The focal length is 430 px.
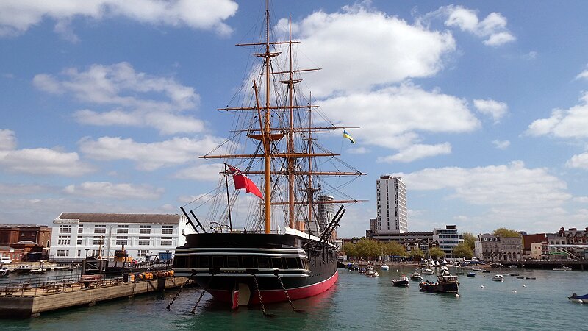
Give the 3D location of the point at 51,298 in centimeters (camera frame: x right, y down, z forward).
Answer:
(-1860, 1016, 3291)

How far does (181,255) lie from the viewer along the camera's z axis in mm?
36469

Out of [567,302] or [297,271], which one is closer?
[297,271]

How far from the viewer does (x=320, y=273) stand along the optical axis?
4759 centimetres

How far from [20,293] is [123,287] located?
11616mm

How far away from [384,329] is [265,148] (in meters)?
21.3

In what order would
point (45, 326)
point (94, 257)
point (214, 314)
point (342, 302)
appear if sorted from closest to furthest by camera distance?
1. point (45, 326)
2. point (214, 314)
3. point (342, 302)
4. point (94, 257)

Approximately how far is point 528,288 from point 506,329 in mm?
39172

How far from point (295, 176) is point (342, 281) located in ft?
82.1

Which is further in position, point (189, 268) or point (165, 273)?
point (165, 273)

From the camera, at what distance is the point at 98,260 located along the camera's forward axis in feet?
198

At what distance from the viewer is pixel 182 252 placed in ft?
120

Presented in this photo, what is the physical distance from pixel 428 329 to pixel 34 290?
31.2m

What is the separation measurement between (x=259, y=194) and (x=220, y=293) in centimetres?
912

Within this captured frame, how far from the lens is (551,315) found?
131 ft

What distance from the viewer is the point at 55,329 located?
27797mm

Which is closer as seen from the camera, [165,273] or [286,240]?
[286,240]

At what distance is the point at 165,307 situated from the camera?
39875mm

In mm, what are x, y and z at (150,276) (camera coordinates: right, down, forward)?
(-17531, 13496, 52438)

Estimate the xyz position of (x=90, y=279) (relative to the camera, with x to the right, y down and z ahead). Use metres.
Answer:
(-20.61, 11.55, 43.44)

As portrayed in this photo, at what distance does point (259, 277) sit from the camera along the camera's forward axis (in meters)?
34.9

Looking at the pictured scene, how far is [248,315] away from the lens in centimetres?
3350

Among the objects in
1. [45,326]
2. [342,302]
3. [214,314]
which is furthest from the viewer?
[342,302]
